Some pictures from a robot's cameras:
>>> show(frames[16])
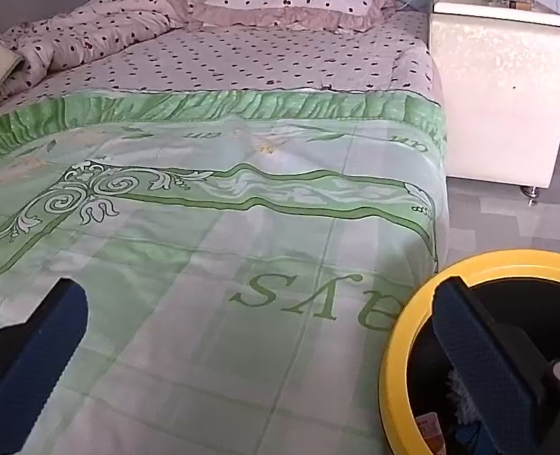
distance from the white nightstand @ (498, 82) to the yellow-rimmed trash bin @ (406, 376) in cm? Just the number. 112.0
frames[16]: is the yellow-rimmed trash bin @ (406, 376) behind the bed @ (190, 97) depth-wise no
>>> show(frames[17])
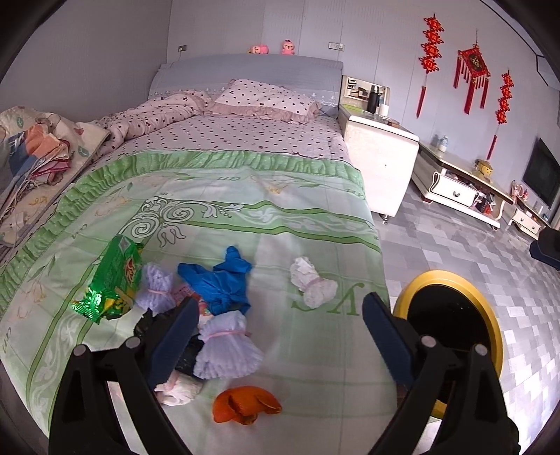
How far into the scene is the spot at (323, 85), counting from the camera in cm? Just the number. 150.5
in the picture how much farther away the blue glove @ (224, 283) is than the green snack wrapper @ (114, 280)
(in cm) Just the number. 8.5
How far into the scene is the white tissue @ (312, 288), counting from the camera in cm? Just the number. 28.4
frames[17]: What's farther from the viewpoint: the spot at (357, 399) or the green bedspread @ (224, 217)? green bedspread @ (224, 217)
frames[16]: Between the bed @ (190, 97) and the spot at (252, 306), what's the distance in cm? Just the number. 68.7
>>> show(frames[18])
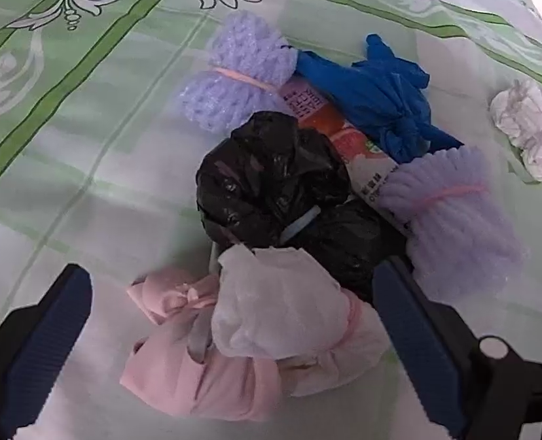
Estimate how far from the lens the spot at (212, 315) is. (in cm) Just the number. 13.3
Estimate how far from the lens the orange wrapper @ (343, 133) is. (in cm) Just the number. 23.1
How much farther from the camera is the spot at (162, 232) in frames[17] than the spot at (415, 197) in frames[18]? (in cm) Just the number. 21.7
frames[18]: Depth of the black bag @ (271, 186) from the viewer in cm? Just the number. 17.3
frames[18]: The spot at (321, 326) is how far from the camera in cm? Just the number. 13.7
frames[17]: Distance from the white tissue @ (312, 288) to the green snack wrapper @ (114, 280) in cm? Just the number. 26.3
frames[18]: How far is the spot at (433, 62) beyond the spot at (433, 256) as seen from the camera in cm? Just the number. 14.2
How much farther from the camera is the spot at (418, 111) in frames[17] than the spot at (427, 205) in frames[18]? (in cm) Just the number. 147.4
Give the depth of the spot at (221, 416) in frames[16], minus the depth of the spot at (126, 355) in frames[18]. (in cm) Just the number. 14.8
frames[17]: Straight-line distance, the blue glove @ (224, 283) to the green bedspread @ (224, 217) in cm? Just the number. 19.4
